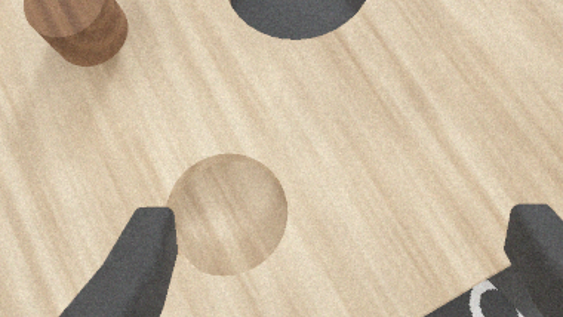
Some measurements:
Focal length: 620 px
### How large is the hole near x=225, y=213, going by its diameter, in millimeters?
approx. 31 mm

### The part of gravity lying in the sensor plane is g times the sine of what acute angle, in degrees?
approx. 17°

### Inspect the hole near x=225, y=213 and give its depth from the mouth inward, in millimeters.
approx. 8 mm

